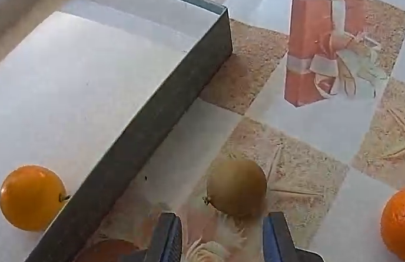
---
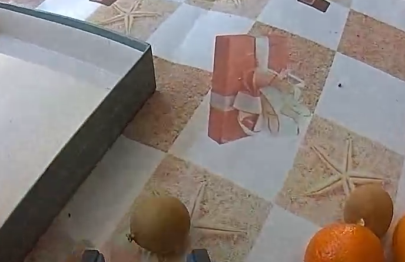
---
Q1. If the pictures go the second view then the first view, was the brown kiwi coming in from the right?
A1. no

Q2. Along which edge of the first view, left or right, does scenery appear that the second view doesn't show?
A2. left

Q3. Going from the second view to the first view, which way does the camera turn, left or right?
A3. left

